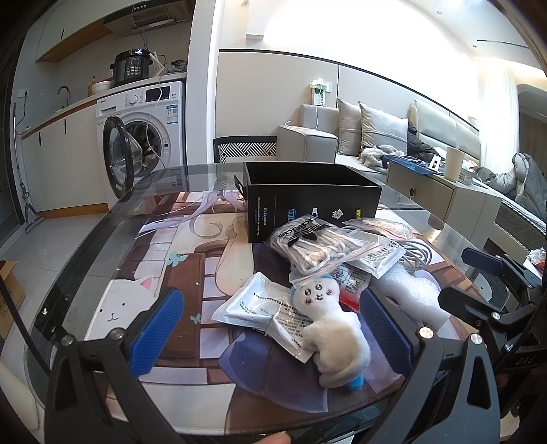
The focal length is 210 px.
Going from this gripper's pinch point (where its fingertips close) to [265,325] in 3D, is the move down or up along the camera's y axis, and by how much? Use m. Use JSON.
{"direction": "down", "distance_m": 0.038}

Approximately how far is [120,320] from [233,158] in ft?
5.625

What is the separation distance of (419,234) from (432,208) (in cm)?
55.1

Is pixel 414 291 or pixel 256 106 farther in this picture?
pixel 256 106

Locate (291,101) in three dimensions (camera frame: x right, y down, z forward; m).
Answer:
(0.162, -1.057, 1.543)

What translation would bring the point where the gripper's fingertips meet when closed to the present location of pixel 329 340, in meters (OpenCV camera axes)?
(0.035, 0.034, -0.020)

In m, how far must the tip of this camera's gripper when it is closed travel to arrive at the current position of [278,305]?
0.045

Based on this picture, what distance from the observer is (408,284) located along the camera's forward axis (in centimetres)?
16.4

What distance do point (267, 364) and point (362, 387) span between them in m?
0.071

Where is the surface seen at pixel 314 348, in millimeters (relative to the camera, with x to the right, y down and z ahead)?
(28, 80, 120)

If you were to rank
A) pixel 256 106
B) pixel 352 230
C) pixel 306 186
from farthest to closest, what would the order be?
1. pixel 256 106
2. pixel 306 186
3. pixel 352 230

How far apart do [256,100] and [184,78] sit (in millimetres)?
718

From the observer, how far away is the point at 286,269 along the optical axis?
217mm

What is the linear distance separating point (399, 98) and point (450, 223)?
178.0 cm

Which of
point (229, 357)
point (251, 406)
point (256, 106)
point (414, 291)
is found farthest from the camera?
point (256, 106)

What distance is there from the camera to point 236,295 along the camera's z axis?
166mm

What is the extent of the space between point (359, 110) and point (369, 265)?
164.0 cm

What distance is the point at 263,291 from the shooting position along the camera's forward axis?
0.180 metres

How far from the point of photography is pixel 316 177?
1.145 feet

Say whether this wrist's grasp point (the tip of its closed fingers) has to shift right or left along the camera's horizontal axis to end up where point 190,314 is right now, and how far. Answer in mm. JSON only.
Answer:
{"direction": "left", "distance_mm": 69}

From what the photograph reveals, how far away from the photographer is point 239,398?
10.0 cm

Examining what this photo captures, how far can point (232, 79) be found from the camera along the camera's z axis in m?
1.377

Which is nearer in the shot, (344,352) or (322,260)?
(344,352)

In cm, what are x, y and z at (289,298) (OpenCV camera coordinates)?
(1.5, 6.1, 17.1)

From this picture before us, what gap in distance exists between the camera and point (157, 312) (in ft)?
0.259

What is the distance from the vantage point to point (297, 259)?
0.177m

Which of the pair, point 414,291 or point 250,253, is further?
point 250,253
